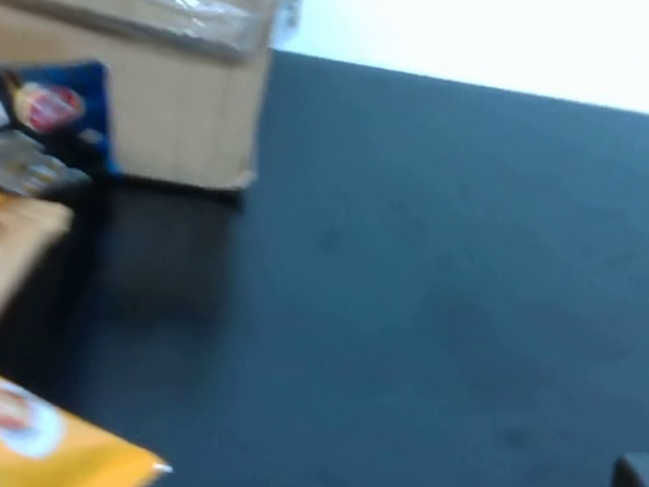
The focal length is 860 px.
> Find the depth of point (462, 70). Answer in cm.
Depth: 71.5 centimetres.
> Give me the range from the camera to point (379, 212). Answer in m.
That's 0.516 metres.
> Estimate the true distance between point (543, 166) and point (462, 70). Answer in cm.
They're about 15.0 centimetres apart.
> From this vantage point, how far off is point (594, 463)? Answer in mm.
Maybe 409 millimetres.
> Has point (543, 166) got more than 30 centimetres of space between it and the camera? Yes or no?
Yes.
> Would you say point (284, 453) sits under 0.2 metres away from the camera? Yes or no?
No.
